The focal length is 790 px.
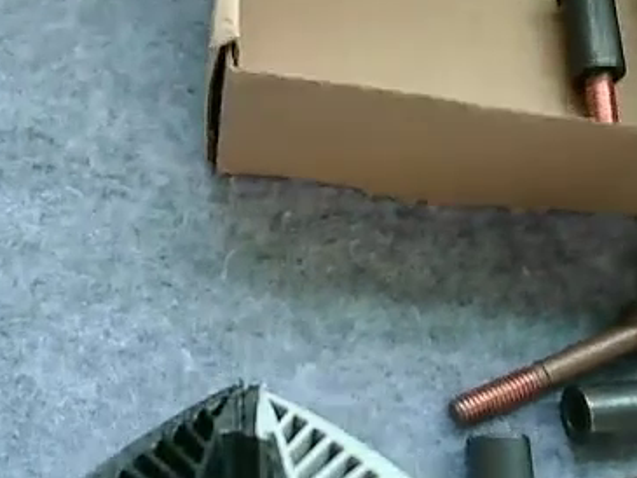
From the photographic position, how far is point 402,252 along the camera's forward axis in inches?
9.65

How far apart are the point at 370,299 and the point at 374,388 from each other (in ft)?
0.09

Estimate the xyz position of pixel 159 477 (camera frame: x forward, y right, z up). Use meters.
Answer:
(0.104, -0.021, -0.032)

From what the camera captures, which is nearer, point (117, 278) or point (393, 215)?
point (117, 278)

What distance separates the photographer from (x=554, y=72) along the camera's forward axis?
0.27 m

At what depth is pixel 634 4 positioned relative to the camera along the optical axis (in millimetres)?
281

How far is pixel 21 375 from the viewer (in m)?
0.21

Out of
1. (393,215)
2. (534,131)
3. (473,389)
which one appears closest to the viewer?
(534,131)

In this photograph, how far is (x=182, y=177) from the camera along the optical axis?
0.24 meters

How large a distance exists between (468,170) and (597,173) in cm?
3.7

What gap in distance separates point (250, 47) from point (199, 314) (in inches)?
3.41

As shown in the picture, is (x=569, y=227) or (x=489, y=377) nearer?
(x=489, y=377)

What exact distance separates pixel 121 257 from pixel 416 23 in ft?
0.40

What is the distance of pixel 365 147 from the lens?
0.22 m

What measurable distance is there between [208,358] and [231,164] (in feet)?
0.19

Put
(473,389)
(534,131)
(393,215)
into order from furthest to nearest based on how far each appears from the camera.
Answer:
(393,215) → (473,389) → (534,131)

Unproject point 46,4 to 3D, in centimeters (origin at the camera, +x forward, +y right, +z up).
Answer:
(26.0, -8.9, 7.7)

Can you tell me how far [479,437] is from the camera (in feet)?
0.71

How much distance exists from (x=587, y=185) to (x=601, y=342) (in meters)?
0.05

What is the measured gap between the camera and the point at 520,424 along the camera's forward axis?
23.0 centimetres

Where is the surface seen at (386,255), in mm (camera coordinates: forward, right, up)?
(244, 21, -5)

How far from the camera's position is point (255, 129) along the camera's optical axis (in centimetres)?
21.6

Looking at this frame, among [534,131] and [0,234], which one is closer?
[534,131]
